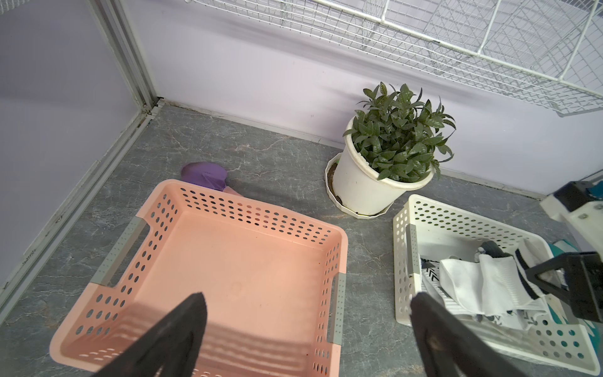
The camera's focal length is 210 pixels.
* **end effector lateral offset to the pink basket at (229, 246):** left 5.1in
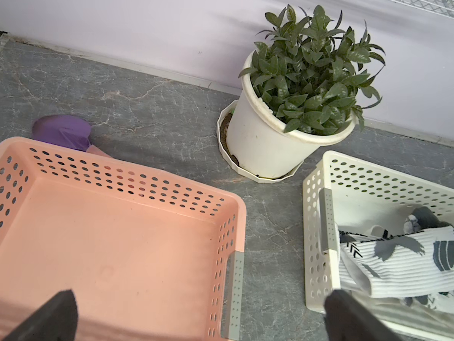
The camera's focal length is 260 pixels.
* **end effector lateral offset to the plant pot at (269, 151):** right 4.2in
